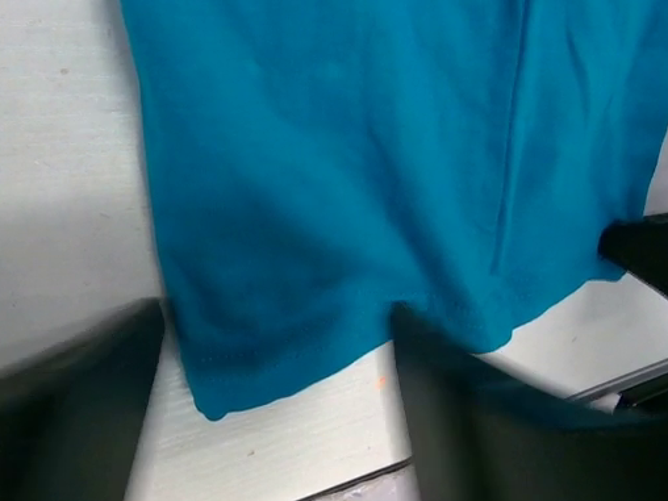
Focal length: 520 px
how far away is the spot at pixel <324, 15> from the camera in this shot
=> roughly 13 centimetres
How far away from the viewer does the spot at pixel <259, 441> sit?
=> roughly 19 centimetres
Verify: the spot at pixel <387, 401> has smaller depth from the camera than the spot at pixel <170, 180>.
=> nope
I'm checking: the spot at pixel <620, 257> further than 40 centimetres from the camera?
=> nope
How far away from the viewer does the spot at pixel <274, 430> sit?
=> roughly 19 centimetres
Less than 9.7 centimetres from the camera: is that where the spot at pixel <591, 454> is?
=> yep
